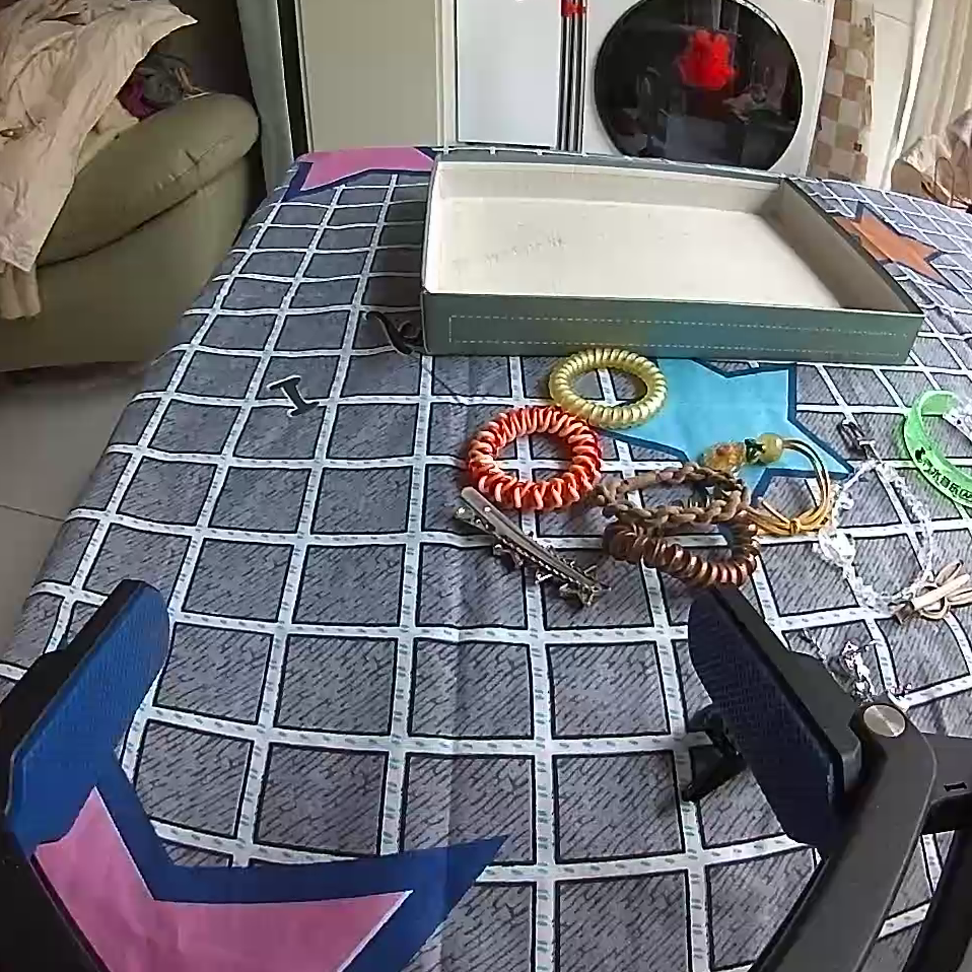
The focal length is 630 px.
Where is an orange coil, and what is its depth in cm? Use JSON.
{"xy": [558, 492], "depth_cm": 22.9}
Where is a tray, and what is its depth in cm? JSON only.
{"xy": [547, 254], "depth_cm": 38.6}
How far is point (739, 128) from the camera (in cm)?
121.4
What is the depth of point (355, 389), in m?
0.298
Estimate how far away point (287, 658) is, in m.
0.193
